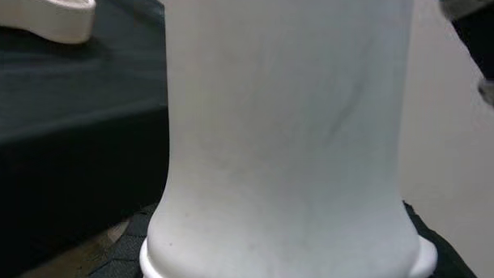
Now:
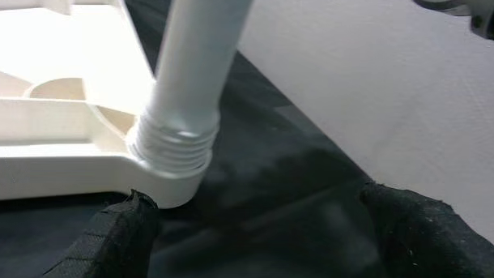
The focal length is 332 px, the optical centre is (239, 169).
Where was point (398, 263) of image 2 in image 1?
on the gripper
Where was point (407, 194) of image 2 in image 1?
on the gripper
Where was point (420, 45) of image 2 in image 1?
out of view
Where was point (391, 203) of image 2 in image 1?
on the gripper
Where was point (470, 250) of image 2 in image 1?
on the gripper
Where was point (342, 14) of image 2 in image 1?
out of view
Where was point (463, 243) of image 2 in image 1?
on the gripper
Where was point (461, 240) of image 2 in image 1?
on the gripper
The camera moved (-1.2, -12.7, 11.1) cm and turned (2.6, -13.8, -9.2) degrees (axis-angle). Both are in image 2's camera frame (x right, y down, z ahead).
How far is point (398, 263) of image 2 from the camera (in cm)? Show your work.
Match in image 1: it moves with the camera, so can't triangulate
Depth by eye ~ 8.4 cm
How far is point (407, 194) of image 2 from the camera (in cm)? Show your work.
Match in image 1: it moves with the camera, so can't triangulate
Depth by eye ~ 9.0 cm
